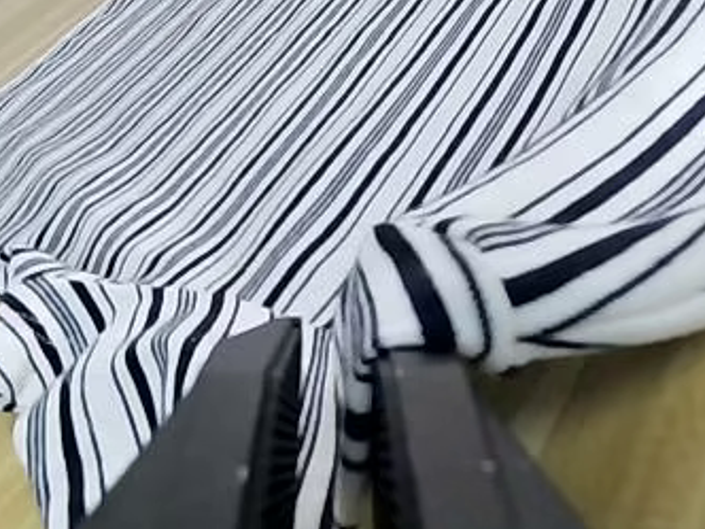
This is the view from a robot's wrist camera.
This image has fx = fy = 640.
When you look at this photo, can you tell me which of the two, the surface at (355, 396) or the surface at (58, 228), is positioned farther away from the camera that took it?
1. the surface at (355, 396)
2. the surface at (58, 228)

2

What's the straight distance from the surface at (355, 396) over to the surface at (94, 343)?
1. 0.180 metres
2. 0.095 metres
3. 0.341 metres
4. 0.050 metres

2

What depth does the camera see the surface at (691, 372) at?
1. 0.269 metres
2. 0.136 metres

2

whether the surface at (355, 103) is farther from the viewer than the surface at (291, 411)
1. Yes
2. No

1

